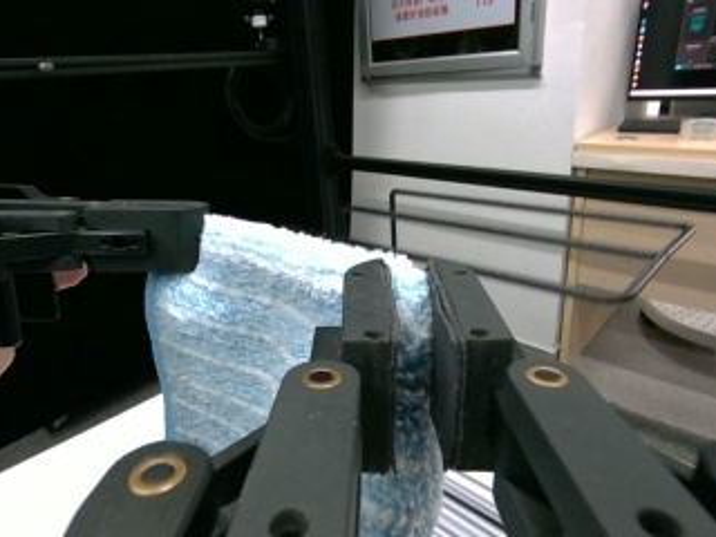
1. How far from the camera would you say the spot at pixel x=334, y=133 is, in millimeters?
1531 millimeters
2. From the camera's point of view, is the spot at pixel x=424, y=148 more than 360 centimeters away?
no
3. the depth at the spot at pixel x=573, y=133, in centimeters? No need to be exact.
129 centimeters
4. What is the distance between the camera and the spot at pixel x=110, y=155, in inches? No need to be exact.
51 inches
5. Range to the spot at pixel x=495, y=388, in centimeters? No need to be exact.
8 centimeters
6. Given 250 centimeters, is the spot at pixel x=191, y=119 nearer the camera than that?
yes
